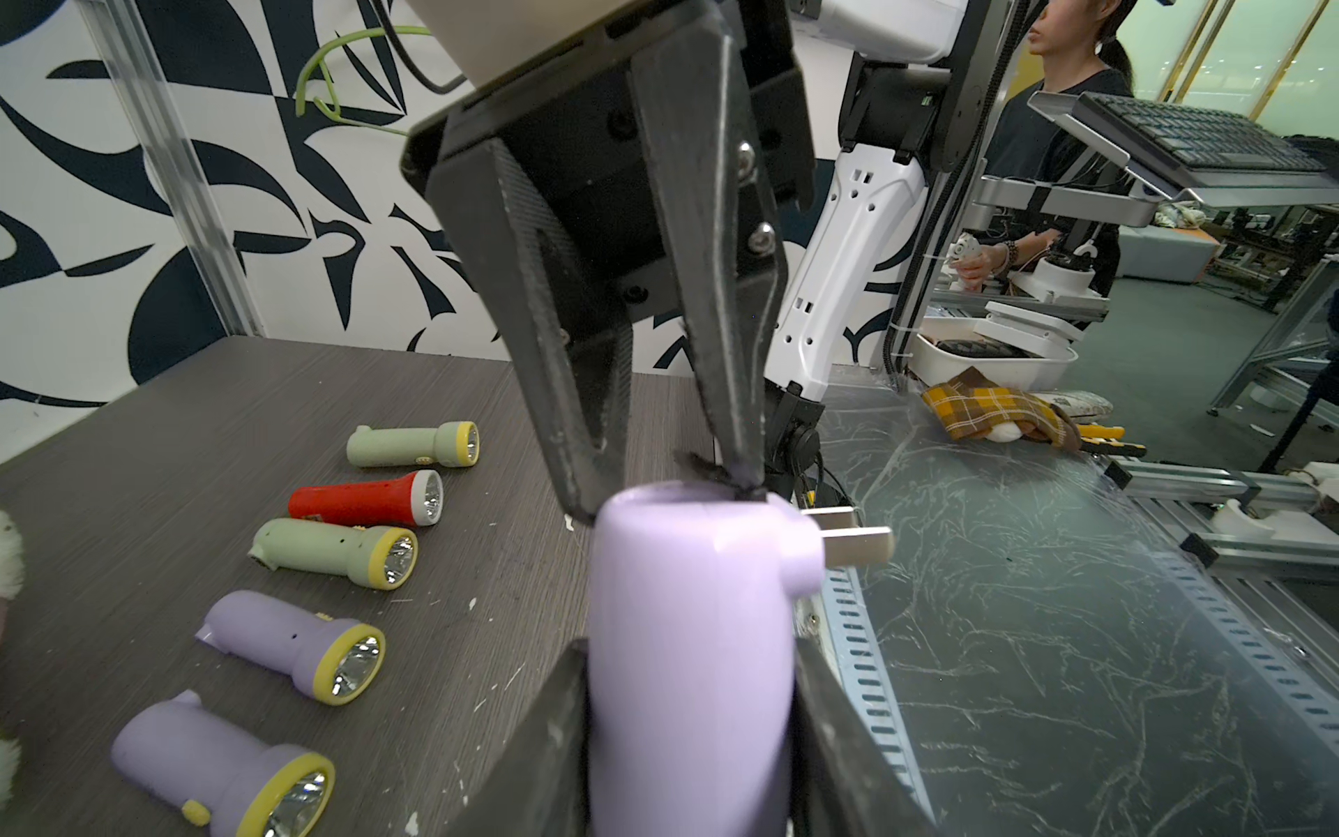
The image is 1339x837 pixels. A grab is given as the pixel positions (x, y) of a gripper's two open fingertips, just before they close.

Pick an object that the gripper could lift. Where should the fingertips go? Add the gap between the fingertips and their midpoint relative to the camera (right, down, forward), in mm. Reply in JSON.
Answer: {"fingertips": [[250, 710], [351, 604]], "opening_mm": 77, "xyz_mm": [-269, 167, 333]}

